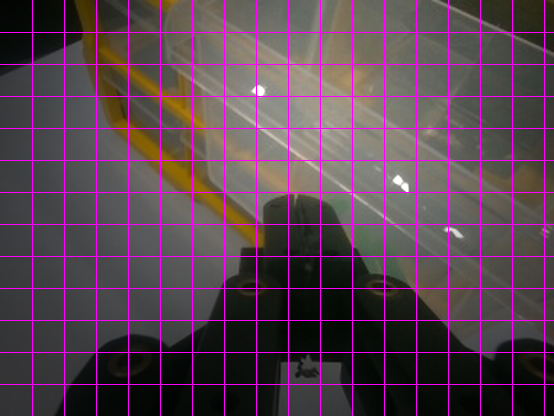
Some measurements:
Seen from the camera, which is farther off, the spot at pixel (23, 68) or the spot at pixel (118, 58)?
the spot at pixel (23, 68)

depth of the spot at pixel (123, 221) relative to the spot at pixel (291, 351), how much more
30.5 cm

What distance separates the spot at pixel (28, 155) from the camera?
42.0 cm

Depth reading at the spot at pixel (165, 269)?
36.6 cm

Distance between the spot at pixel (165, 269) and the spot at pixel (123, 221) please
7.4 cm

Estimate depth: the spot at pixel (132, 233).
38.3 cm

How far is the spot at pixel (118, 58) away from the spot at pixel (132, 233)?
17.3 cm

